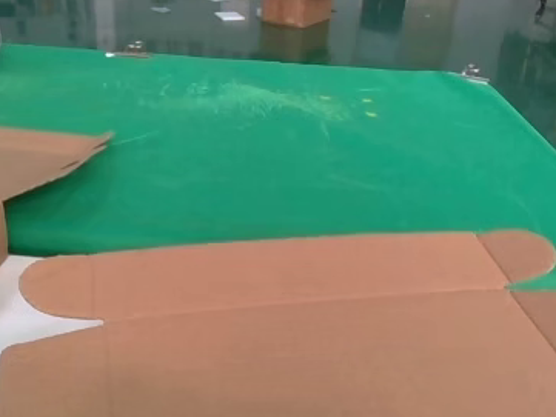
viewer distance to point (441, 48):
3.761 m
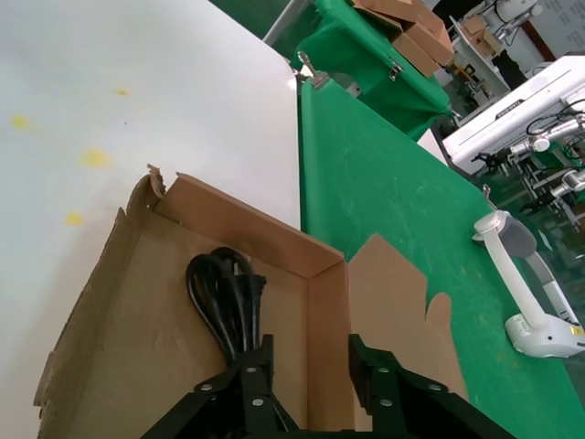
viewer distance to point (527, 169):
4.930 m
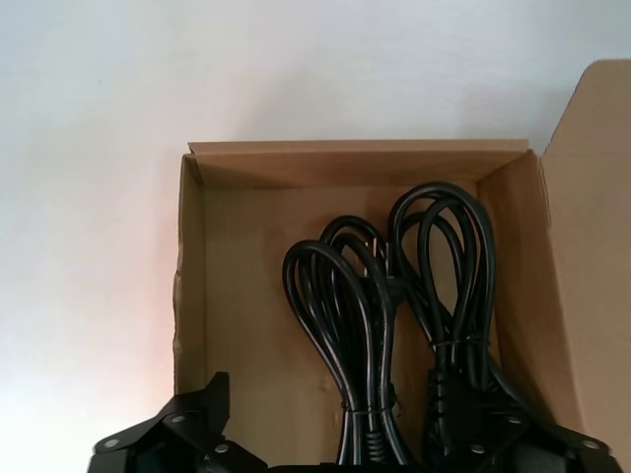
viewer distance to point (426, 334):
0.208 m
